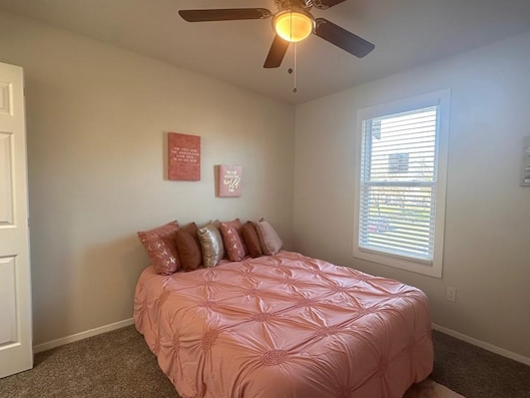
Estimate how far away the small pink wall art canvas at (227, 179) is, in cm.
318.2
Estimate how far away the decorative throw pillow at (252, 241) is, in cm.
289.5
